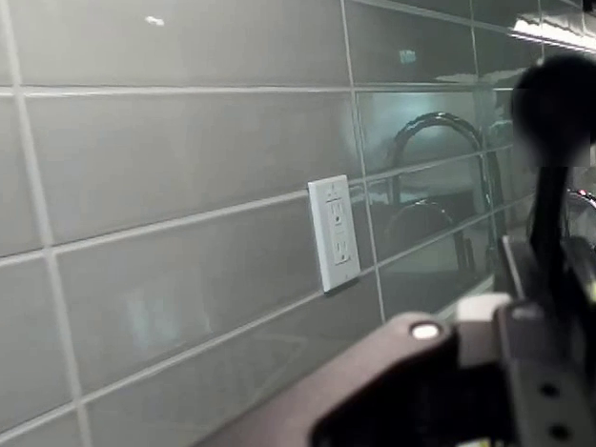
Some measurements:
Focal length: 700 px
checking depth order, the ladle at (564, 102) or the spot at pixel (206, 169) nearer the camera? ladle at (564, 102)
Between the spot at pixel (298, 42) and the ladle at (564, 102), how far is it in cm? Leave out the unit. 59
What's the range from the camera to the spot at pixel (450, 81) in cm? Leave out the unit. 100
